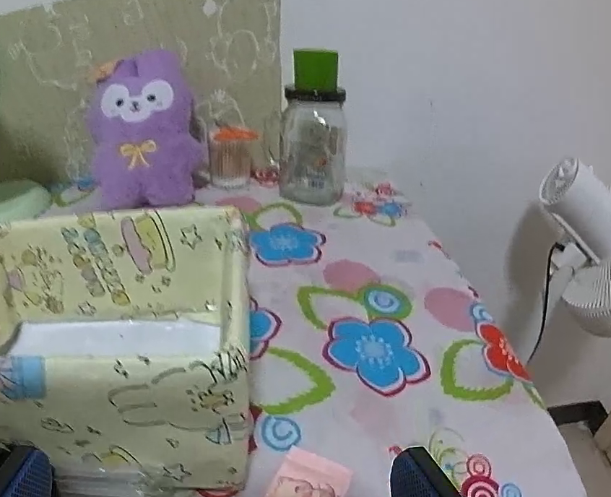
What's the extra depth of point (566, 100) beyond point (279, 480) in inches? Round it.
=> 18 inches.
Can you tell if point (313, 120) is closer to the camera than point (61, 335)? True or false?
=> False.
Can you tell me whether point (441, 422) or point (407, 336) is closer to the camera?
=> Point (441, 422).
What's the spatial distance between point (61, 335) and point (566, 100) in inches? Round it.
=> 33 inches.
